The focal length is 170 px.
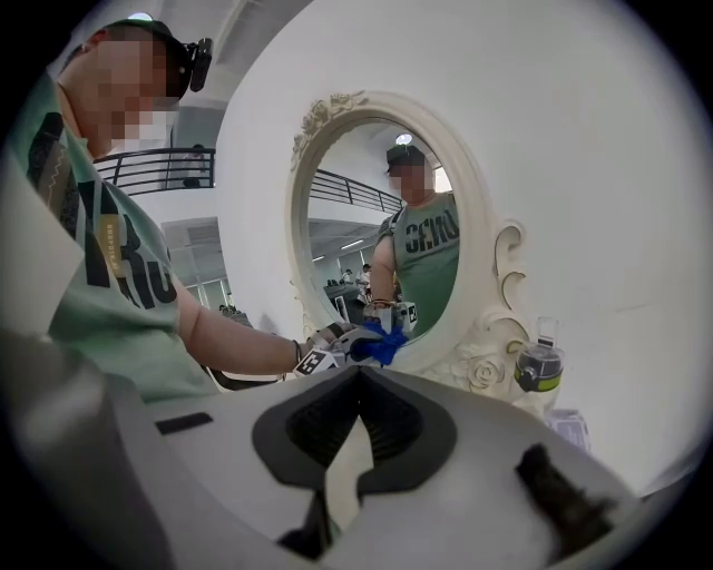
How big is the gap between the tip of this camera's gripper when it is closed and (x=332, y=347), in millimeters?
210

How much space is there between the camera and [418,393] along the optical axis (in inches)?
2.72

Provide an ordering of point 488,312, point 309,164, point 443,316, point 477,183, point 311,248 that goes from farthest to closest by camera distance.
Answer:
point 311,248 → point 309,164 → point 443,316 → point 488,312 → point 477,183

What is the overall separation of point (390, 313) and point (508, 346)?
242 millimetres

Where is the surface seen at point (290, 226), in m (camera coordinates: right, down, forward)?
(-0.219, -0.185, 0.501)

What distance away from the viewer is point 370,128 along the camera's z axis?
0.309 m

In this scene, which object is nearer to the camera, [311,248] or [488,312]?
[488,312]

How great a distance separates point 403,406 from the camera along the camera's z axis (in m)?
0.064

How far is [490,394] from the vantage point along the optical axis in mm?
216

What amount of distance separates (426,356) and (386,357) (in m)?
0.086

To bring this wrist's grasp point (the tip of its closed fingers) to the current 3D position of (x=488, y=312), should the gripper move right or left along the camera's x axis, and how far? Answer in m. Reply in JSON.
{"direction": "right", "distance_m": 0.202}

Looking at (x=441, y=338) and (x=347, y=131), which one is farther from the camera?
(x=347, y=131)

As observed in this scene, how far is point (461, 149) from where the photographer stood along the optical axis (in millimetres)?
181

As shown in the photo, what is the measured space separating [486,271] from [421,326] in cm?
17.4

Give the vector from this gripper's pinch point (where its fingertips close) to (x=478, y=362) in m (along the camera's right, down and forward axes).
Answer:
(0.205, 0.076, 0.123)

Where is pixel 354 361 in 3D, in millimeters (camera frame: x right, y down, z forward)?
(-8, 163, 337)

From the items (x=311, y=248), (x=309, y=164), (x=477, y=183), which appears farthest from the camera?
(x=311, y=248)

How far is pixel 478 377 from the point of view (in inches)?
8.78

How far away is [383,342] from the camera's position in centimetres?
35.2

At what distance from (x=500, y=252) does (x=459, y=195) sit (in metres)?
0.099

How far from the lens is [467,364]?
25.0 cm

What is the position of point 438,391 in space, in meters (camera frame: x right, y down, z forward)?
(0.039, 0.053, 0.070)

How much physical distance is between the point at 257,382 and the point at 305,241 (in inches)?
27.50

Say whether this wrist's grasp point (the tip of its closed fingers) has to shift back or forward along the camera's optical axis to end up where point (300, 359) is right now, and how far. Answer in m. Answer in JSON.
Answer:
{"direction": "forward", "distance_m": 0.220}

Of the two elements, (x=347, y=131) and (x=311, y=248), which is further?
(x=311, y=248)

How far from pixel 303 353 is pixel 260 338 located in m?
0.099

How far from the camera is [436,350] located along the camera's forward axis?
279mm
